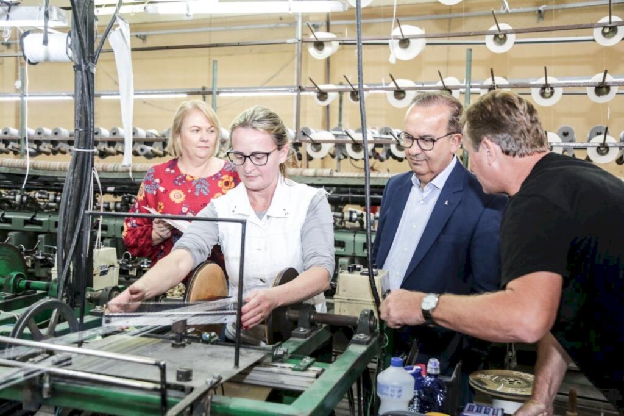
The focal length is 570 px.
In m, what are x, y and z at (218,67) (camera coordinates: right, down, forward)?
(-1.44, -2.16, 8.76)

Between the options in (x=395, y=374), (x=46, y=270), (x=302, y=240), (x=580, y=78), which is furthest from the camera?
(x=580, y=78)

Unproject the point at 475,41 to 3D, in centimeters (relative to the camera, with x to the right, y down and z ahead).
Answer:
(191, -194, 666)

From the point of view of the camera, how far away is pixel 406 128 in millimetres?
2041

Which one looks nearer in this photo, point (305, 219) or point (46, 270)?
point (305, 219)

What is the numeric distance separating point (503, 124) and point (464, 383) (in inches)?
35.7

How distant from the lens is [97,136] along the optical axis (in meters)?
5.66

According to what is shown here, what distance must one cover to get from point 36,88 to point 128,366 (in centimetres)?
982

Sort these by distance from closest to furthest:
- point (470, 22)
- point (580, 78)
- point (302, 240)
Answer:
point (302, 240) → point (580, 78) → point (470, 22)

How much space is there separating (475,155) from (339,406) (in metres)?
1.97

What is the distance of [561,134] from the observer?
4.80 meters

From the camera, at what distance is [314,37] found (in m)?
5.35

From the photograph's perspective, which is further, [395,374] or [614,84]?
[614,84]

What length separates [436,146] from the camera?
1.98 m

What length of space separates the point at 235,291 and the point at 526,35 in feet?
20.2

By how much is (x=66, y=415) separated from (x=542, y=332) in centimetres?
130

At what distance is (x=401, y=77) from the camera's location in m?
7.65

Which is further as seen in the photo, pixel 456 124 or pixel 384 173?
pixel 384 173

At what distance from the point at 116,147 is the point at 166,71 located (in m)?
3.47

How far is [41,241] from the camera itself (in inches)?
180

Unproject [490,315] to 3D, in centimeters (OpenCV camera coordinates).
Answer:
(40, 24, 126)

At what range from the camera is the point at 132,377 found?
1015mm

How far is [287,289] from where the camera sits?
1.47 m
